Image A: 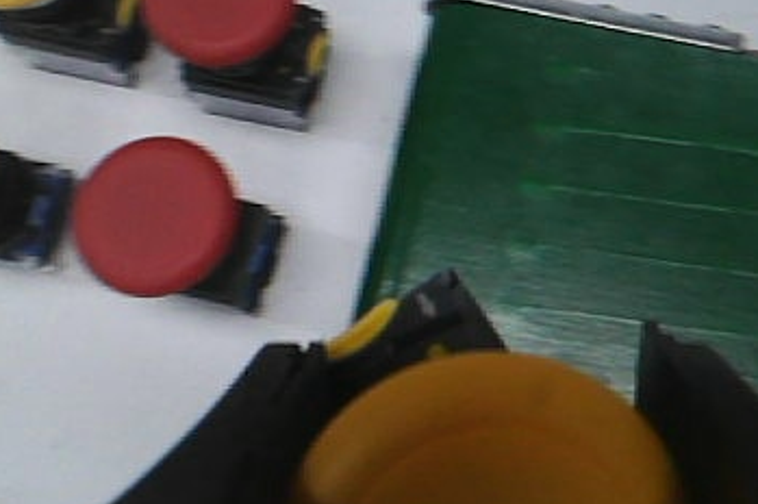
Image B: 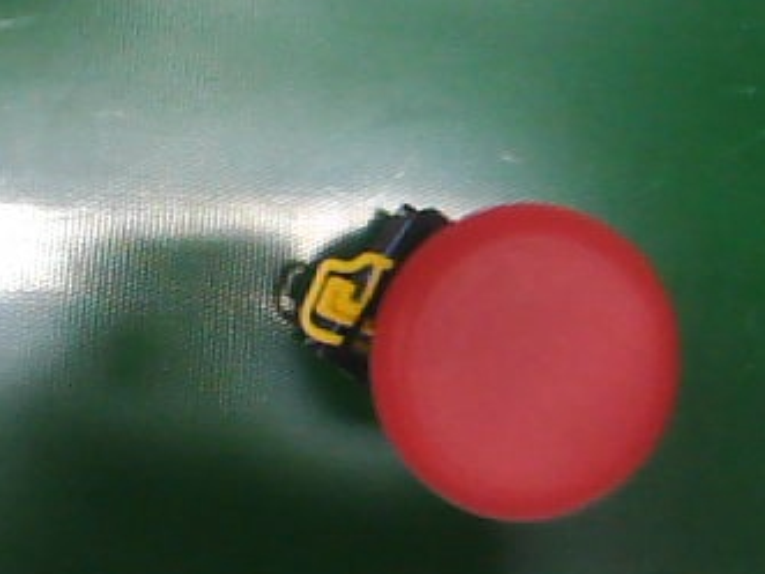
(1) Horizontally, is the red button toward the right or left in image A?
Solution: Left
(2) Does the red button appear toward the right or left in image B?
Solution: Right
